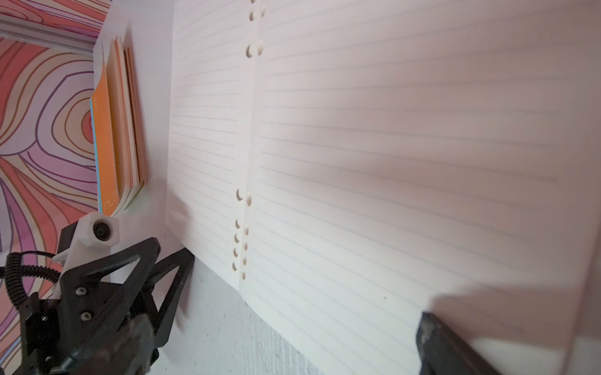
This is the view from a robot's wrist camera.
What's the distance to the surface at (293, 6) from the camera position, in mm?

140 mm

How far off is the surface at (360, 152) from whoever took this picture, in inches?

4.6 in

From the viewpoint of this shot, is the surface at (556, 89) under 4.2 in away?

yes

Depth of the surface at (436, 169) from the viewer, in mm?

96 mm

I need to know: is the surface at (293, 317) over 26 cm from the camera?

no

